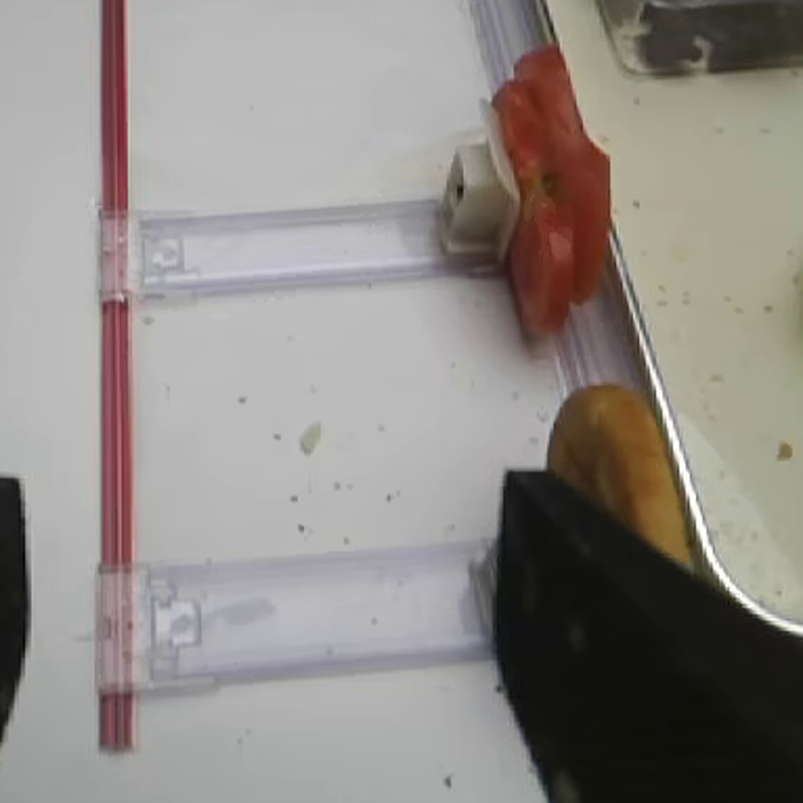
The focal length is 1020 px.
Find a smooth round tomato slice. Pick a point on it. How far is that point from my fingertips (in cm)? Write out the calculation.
Where the fingertips would meet: pixel (264, 545), depth ≈ 12.1 cm
Smooth round tomato slice: pixel (539, 250), depth ≈ 34.5 cm
Forward = object depth - fingertip depth = 34.5 - 12.1 = 22.4 cm
Right of the fingertips ≈ 9.4 cm
Down from the fingertips ≈ -4.7 cm
Distance = √(forward² + right² + down²) = √(22.4² + 9.4² + (-4.7)²) = 24.7 cm
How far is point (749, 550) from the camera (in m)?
0.339
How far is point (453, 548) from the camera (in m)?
0.342
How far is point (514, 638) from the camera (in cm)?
11.2
